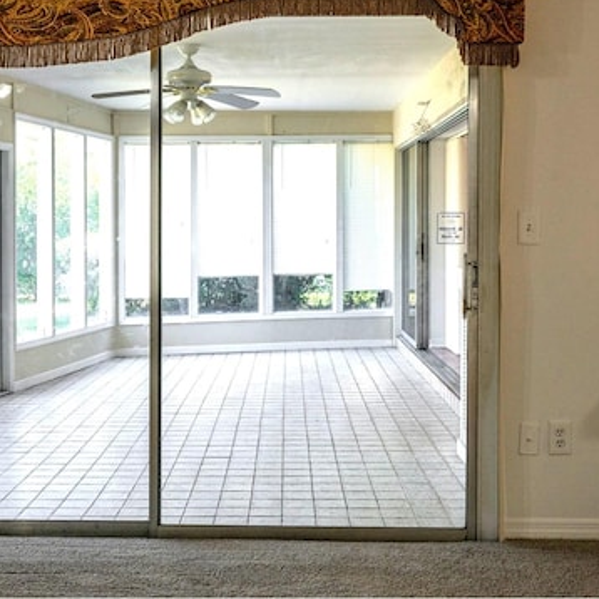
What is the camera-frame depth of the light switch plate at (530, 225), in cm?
276.6
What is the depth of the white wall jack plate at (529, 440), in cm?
278.1
